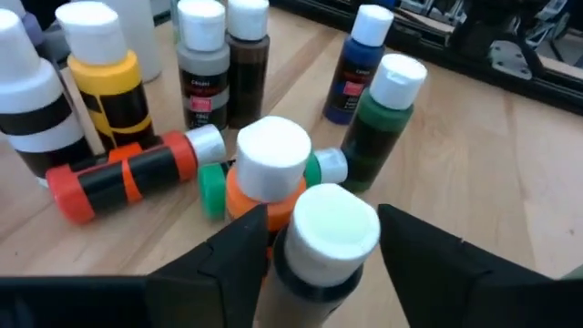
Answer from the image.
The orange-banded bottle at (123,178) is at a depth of 7 inches.
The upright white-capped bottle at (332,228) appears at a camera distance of 3 inches.
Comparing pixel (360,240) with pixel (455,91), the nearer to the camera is pixel (360,240).
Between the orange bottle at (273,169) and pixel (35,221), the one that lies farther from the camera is pixel (35,221).
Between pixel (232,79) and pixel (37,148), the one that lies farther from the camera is pixel (232,79).
